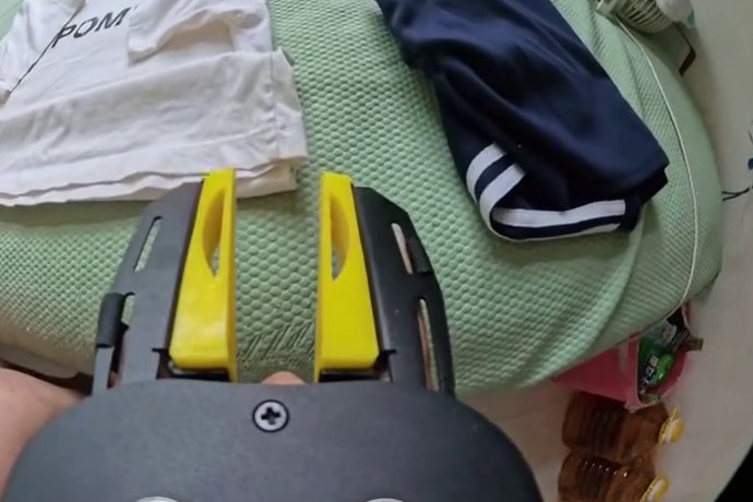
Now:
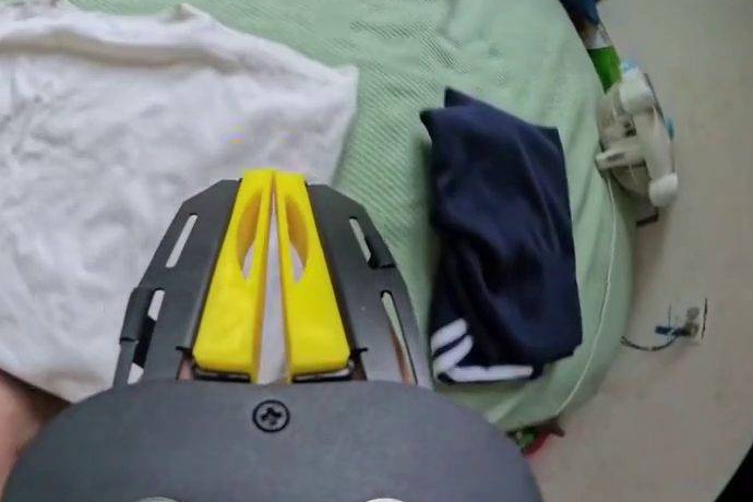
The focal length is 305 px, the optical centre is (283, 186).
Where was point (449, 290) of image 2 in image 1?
[458, 117]
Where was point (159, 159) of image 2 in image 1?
[138, 93]
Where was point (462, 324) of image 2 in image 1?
[494, 151]
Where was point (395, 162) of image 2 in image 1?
[350, 30]
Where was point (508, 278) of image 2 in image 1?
[522, 87]
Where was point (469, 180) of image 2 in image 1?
[426, 11]
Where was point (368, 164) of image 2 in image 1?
[324, 40]
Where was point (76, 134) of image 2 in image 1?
[76, 104]
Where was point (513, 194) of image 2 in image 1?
[487, 16]
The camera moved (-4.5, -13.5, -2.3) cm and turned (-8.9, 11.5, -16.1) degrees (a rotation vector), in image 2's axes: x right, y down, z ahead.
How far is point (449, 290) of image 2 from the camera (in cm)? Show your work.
Match in image 1: (458, 117)
Lens distortion: too large to triangulate
Depth by eye: about 22.5 cm
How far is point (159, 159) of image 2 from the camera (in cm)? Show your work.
Match in image 1: (138, 93)
Lens distortion: too large to triangulate
Depth by eye: about 22.3 cm
